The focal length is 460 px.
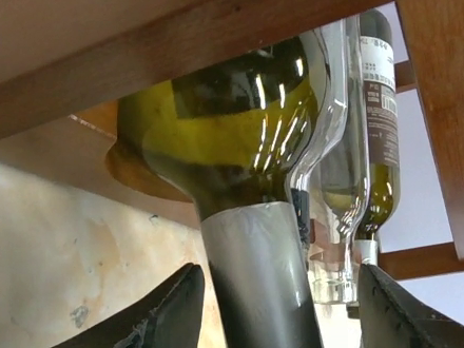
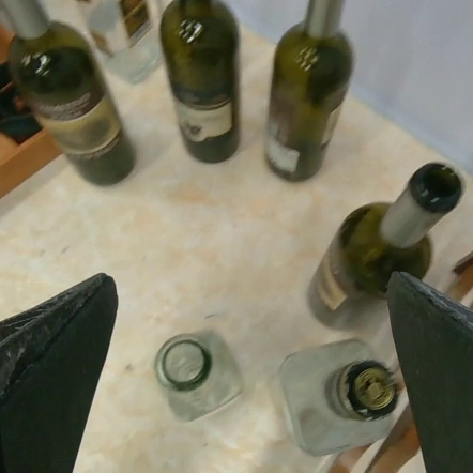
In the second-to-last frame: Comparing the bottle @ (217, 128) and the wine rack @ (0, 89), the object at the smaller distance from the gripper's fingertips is the bottle.
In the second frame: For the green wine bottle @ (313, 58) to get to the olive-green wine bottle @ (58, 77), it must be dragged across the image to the left.
